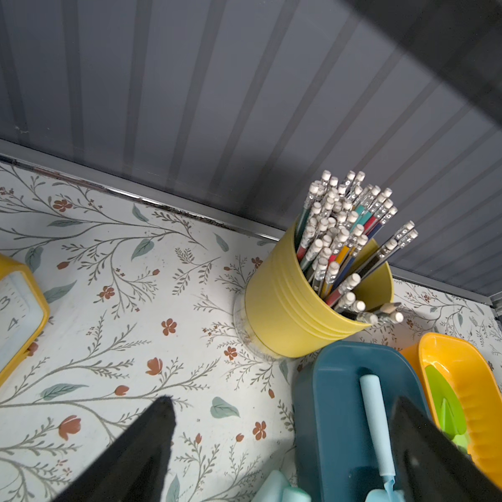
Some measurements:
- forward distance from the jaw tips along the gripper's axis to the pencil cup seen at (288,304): 13.6 cm
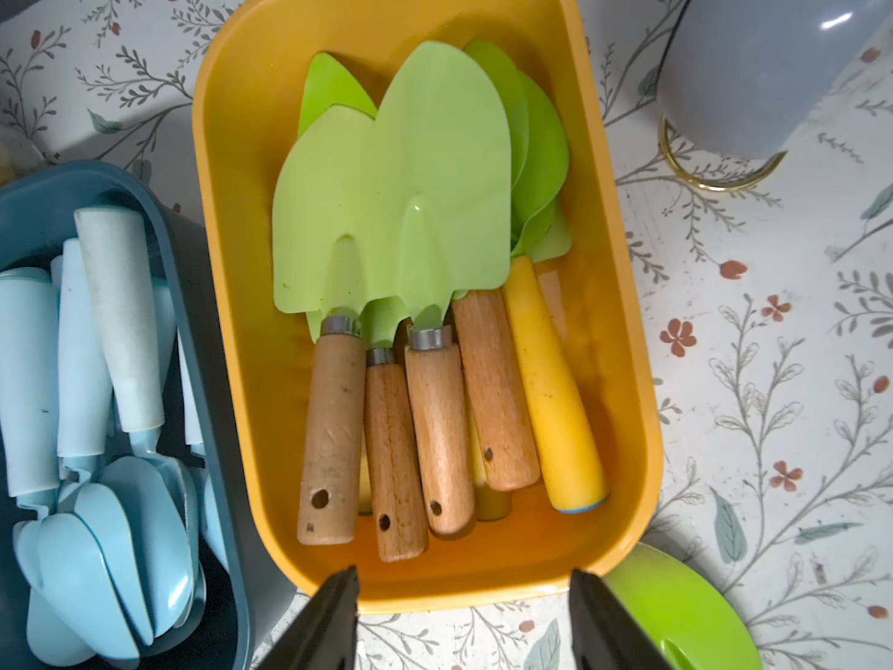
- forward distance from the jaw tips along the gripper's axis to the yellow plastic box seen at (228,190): 13.1 cm
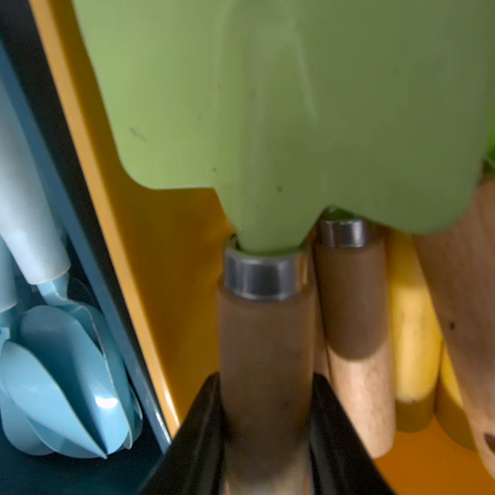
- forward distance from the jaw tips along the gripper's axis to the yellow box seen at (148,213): 2.1 cm
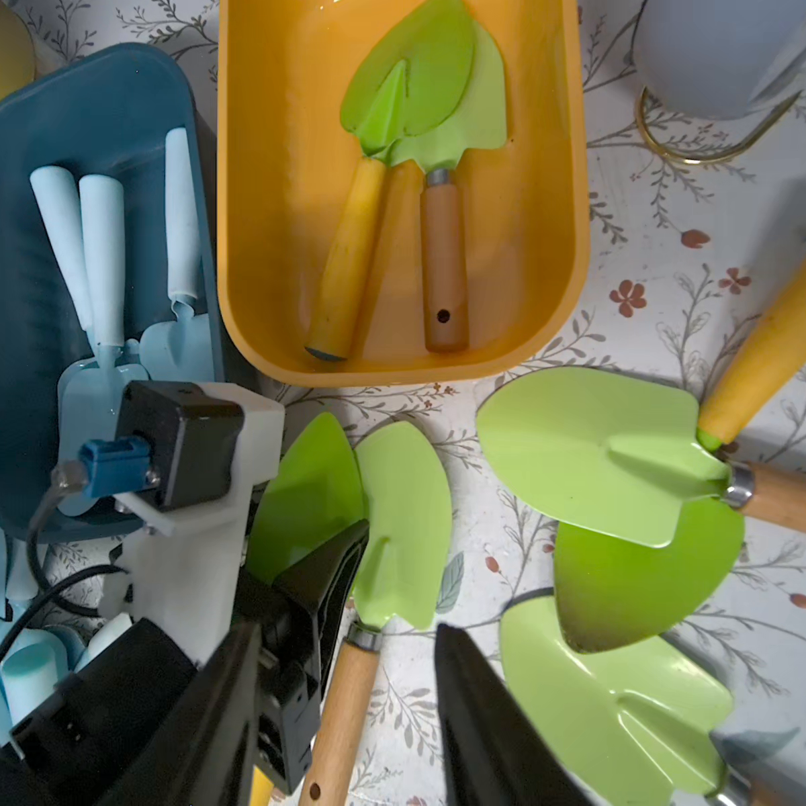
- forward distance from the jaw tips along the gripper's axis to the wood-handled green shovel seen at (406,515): 13.1 cm
